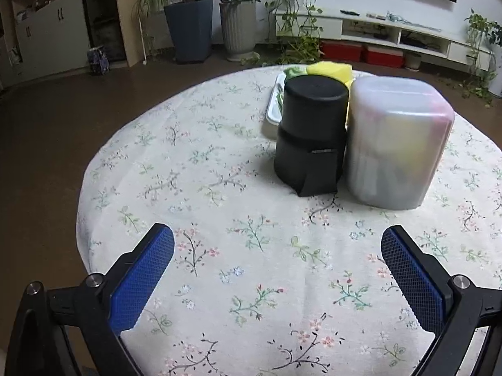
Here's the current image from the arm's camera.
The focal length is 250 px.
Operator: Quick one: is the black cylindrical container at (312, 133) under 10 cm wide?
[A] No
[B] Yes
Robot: [B] Yes
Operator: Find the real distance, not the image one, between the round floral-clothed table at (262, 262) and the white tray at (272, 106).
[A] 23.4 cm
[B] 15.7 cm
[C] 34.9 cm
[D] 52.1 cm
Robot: [A] 23.4 cm
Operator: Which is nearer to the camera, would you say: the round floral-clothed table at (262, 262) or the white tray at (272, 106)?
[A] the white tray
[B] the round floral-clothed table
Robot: [B] the round floral-clothed table
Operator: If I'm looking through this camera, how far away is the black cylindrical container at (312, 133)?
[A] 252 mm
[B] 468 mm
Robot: [A] 252 mm
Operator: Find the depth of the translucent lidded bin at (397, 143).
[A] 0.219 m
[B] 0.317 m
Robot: [A] 0.219 m
